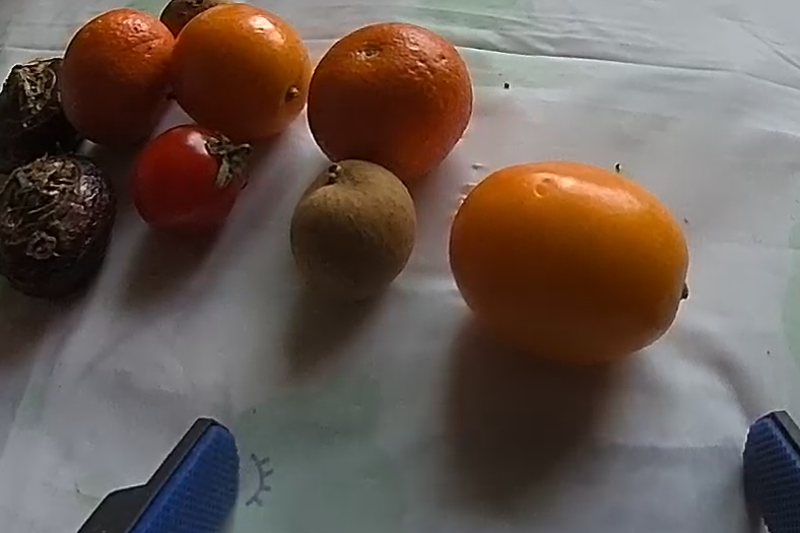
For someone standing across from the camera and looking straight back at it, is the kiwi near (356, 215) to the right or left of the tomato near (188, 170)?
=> left
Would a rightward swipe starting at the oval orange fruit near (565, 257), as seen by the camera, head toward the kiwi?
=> no
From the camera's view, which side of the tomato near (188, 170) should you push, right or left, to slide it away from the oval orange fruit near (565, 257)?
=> right
